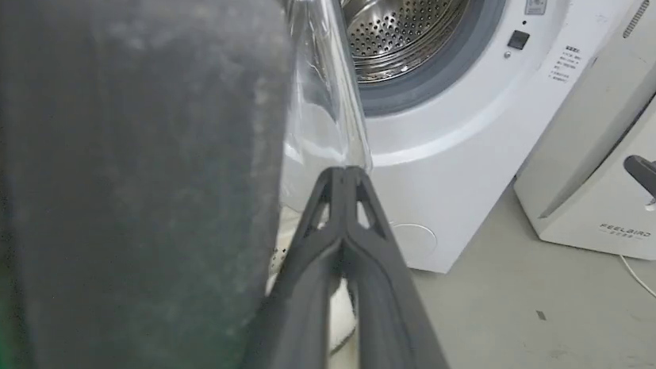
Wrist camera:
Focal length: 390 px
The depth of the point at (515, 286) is 83 centimetres.
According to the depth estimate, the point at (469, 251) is 87 centimetres from the camera.
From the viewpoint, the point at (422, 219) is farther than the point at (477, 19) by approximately 20 centimetres.
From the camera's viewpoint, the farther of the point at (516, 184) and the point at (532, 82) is the point at (516, 184).
